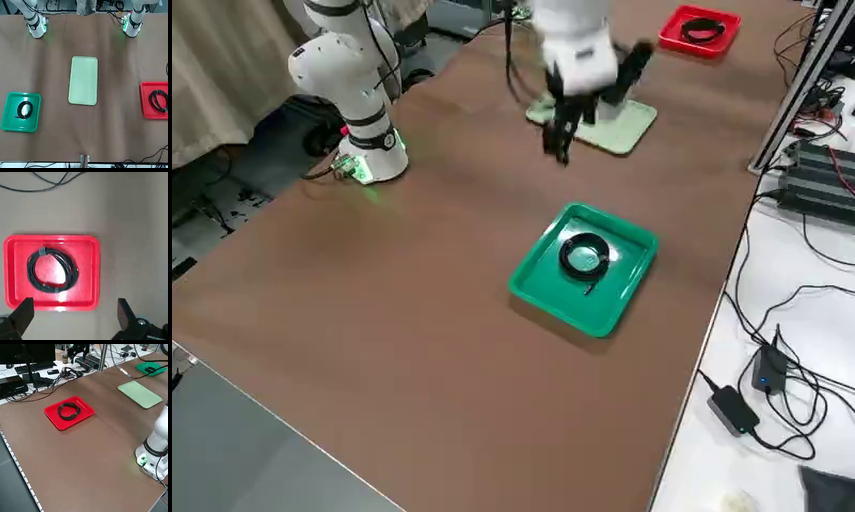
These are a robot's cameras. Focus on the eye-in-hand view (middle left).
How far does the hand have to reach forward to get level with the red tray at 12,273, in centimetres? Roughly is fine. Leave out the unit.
35
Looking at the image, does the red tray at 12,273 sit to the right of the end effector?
No
